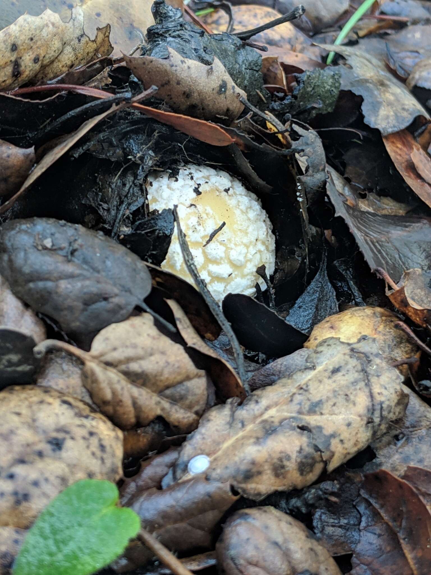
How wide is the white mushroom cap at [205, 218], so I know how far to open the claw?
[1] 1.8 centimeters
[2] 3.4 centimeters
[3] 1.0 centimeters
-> 2
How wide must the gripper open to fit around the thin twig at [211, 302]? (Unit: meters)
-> 0.002 meters
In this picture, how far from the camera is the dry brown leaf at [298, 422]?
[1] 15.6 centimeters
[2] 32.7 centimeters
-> 1
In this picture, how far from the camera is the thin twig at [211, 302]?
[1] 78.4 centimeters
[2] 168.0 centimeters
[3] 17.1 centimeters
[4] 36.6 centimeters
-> 3
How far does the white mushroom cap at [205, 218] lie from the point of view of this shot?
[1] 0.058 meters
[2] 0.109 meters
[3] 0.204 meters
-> 3
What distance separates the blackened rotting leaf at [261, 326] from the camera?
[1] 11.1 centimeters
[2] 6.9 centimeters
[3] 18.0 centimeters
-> 3
